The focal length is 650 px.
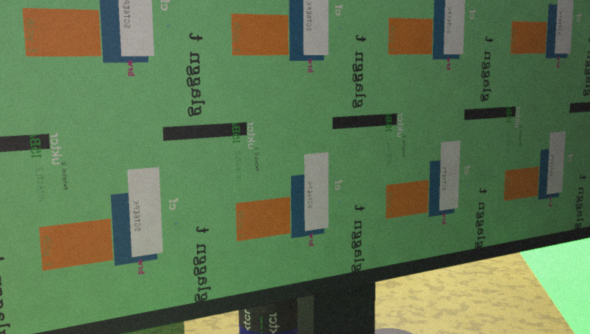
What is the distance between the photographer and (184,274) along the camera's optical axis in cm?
41.4

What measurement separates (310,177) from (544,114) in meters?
0.231

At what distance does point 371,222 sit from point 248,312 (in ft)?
0.578

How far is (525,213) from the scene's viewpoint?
557 millimetres

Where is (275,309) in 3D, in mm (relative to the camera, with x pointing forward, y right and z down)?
(587, -17, 128)

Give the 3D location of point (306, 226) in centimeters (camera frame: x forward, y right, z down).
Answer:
(45.3, 0.8, 4.1)

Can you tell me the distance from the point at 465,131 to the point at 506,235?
10.4 centimetres

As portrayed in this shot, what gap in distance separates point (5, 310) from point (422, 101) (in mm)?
313

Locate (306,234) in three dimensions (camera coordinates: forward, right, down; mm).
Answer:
(454, 8, 47)

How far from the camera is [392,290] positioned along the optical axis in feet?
2.427

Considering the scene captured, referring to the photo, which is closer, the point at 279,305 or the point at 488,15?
the point at 488,15

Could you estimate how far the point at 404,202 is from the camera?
1.614ft

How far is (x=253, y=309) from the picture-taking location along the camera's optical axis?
0.590 metres

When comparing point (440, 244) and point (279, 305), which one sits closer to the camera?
point (440, 244)

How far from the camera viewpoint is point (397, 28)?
0.467 m

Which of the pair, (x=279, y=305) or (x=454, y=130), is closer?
(x=454, y=130)

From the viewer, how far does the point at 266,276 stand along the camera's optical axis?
1.455ft

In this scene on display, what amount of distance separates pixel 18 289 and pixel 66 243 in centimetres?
3.6

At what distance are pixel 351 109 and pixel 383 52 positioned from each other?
0.157 ft

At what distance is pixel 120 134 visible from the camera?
0.383 m

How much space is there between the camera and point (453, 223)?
0.519 metres
